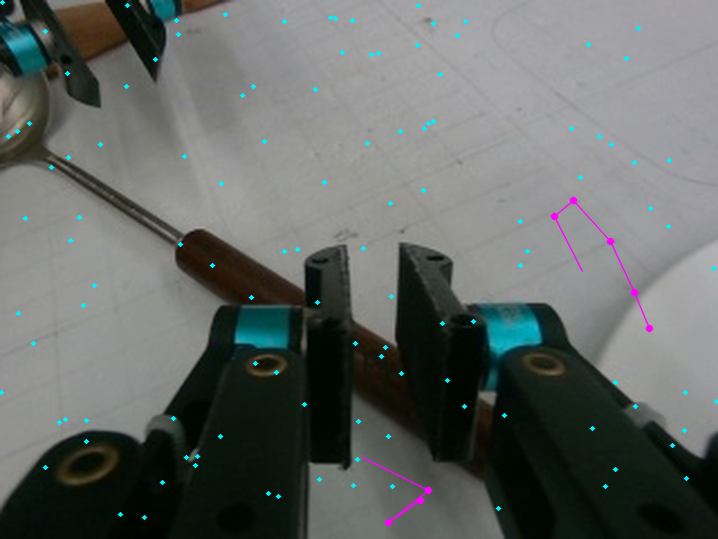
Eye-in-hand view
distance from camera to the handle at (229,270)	6.4 inches.
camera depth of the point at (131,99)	9.9 inches.
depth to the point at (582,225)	6.8 inches.
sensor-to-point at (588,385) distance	2.7 inches.
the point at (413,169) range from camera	7.8 inches.
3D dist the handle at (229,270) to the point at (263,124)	3.7 inches.
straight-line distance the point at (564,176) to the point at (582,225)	0.9 inches.
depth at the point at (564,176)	7.4 inches.
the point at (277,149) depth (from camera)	8.5 inches.
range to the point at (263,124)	8.9 inches.
